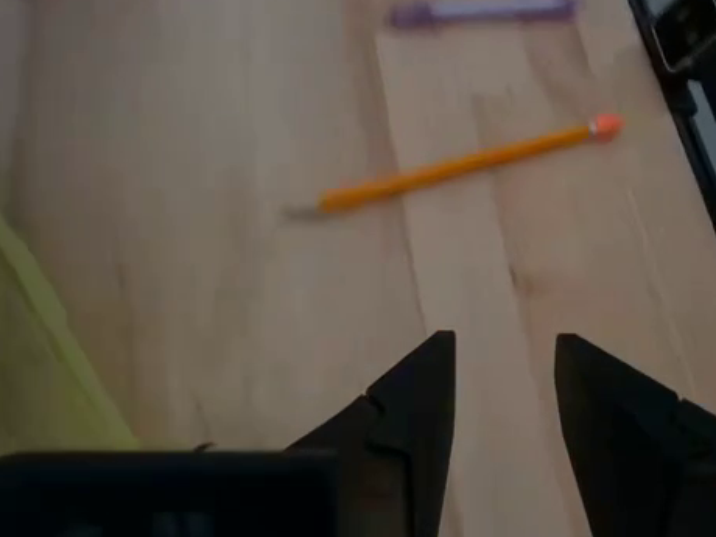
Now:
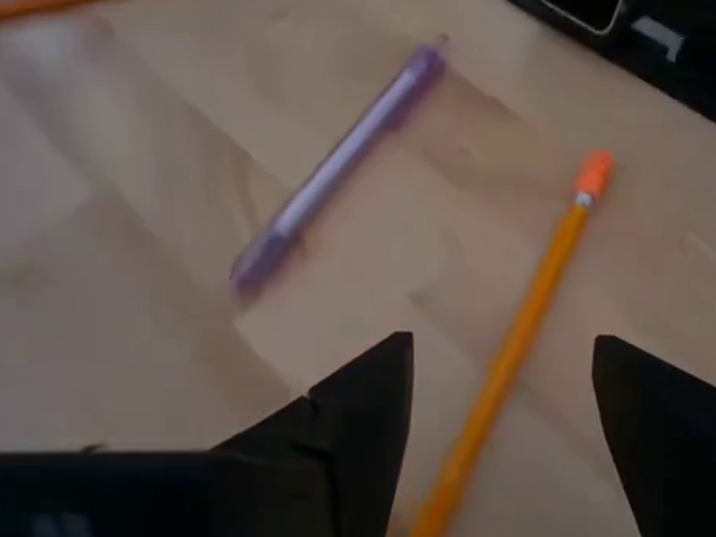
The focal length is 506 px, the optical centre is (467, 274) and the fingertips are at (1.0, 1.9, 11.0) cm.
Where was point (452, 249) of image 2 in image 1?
[508, 98]
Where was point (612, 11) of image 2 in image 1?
[683, 61]
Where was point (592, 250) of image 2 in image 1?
[576, 154]
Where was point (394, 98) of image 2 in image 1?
[535, 6]
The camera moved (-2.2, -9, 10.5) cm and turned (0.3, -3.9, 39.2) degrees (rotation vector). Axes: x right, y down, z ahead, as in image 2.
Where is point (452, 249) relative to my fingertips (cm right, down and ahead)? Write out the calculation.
Same point in image 1: (508, 98)
Lens distortion: small
With the camera's turn undone = (508, 98) rotated by (-0.3, 3.9, -39.2) degrees = (420, 103)
Parallax in y = 103 - 249 = -146 px
Pixels from centre = 103 - 274 = -171 px
Depth = (focal length × move down - pixels from centre × move ahead) / parallax = (506 × (-9) - (-171) × 10.5) / (-146) = (-4554 - (-1795.5)) / (-146) = -2758.5 / (-146) = 18.9 cm
Right of the camera = (x - centre x) × depth / focal length = (452 - 467) × 18.9 / 506 = -0.6 cm
Down from the camera = (y - centre y) × depth / focal length = (249 - 274) × 18.9 / 506 = -0.9 cm
From the fingertips = (right, down, depth) - fingertips = (-0.6, -0.9, 18.9) - (1.0, 1.9, 11.0) = (-1.6, -2.8, 7.9) cm
Between the fingers? no
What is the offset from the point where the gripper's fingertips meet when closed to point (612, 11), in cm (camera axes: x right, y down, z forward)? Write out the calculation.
Same point in image 1: (683, 61)
Lens distortion: small
With the camera's turn undone = (683, 61) rotated by (-0.3, 3.9, -39.2) degrees = (533, -42)
Parallax in x = 533 - 612 = -79 px
Pixels from centre = 533 - 467 = 66 px
Depth = (focal length × move right - pixels from centre × move ahead) / parallax = (506 × (-2.2) - 66 × 10.5) / (-79) = (-1113.2 - 693) / (-79) = -1806.2 / (-79) = 22.9 cm
Right of the camera ≈ 6.6 cm
Down from the camera ≈ -12.1 cm
From the fingertips = (right, down, depth) - fingertips = (6.6, -12.1, 22.9) - (1.0, 1.9, 11.0) = (5.6, -14.0, 11.9) cm
Between the fingers? no
